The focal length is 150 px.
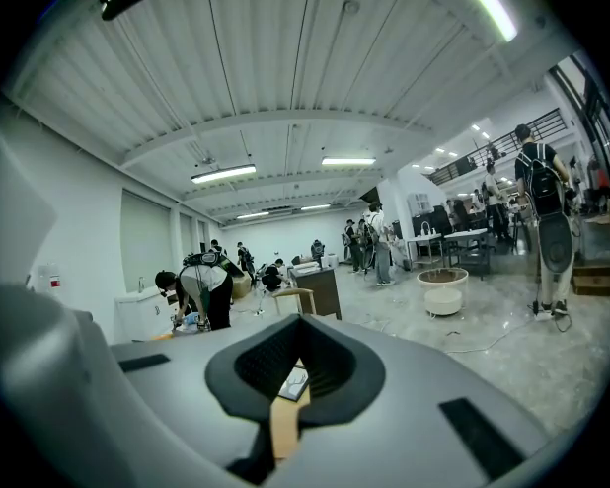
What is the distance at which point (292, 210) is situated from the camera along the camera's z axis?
15.655 ft

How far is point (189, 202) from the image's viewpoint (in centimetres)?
332.3

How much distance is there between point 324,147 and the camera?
2.569m

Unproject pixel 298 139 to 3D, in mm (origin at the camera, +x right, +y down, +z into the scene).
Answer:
(-105, -1779, 2242)

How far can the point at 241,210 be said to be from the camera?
4404 mm

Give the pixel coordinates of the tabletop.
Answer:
[282,427]

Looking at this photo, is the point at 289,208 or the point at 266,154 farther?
the point at 289,208

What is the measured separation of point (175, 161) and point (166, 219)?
5.451 feet

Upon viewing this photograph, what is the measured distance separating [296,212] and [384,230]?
286.2 centimetres

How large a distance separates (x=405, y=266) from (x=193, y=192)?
5651 millimetres

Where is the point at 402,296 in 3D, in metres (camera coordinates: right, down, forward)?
(1.543, 0.844, 2.076)

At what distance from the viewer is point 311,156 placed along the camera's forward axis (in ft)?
9.261

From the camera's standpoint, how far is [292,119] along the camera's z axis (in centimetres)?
155.7

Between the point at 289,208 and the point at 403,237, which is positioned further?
the point at 289,208

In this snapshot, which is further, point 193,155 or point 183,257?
point 183,257

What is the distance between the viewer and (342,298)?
8.655ft

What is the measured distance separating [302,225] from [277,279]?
76.10 inches

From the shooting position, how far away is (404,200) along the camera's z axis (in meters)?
3.461
